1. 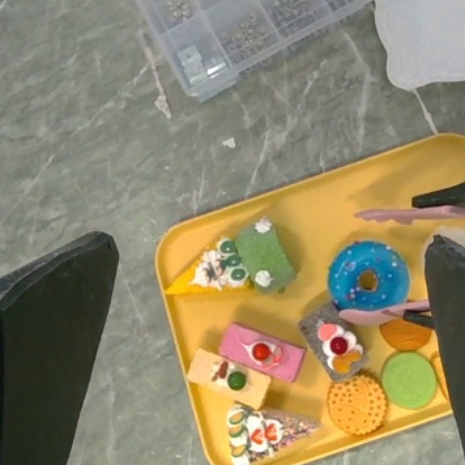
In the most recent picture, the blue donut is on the right.
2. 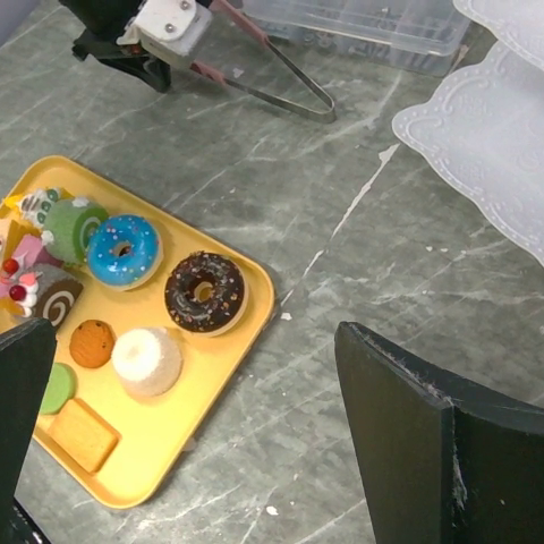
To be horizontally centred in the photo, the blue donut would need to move right.
